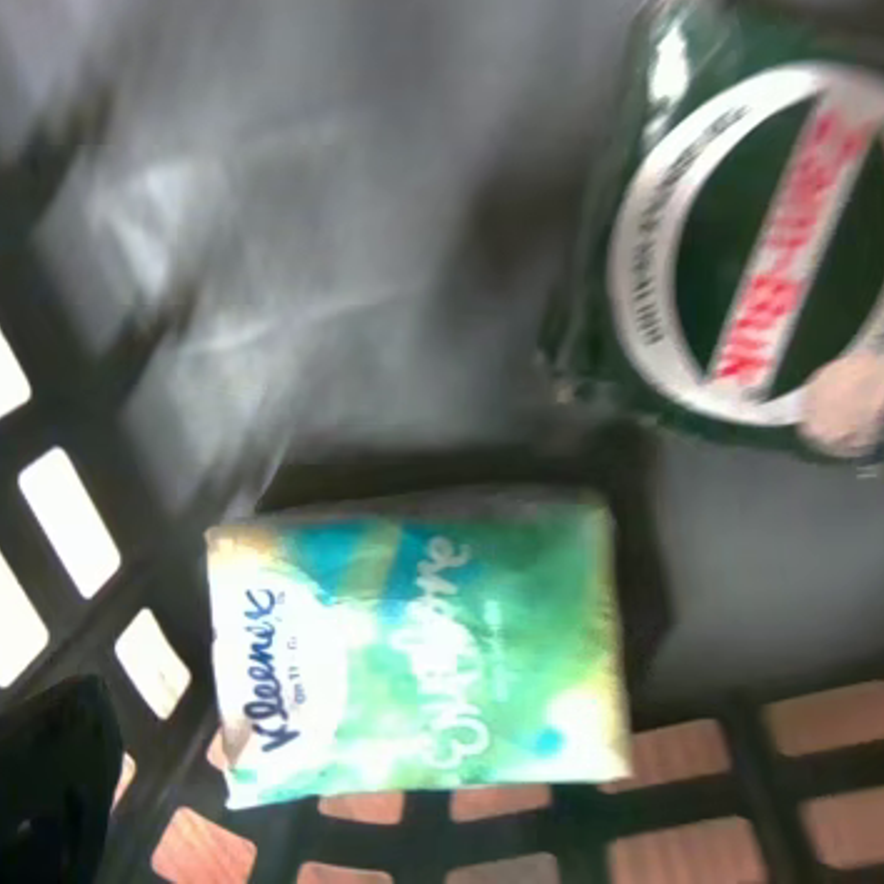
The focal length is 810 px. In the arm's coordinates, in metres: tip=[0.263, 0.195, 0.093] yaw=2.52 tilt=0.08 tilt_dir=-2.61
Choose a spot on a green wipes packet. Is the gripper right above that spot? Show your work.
Green wipes packet: pixel (415, 625)
Spot straight below the gripper: (488, 524)
Error right in the picture ≈ -0.013 m
Error up in the picture ≈ -0.015 m
Picture right, in the arm's axes = (cos(yaw), sin(yaw)) = (cos(2.52), sin(2.52)) = (-0.813, 0.582)
Picture up, in the arm's axes = (-sin(yaw), cos(yaw)) = (-0.582, -0.813)
Move = error right × picture right + error up × picture up = -0.013 × (-0.813, 0.582) + (-0.015) × (-0.582, -0.813) = (0.019, 0.005) m
Goal = tip + move = (0.263, 0.195) + (0.019, 0.005) = (0.282, 0.200) m
Length of the move = √(0.019² + 0.005²) = 0.01965 m
Lined up (within 0.02 m)? 0.01965 < 0.02, so yes
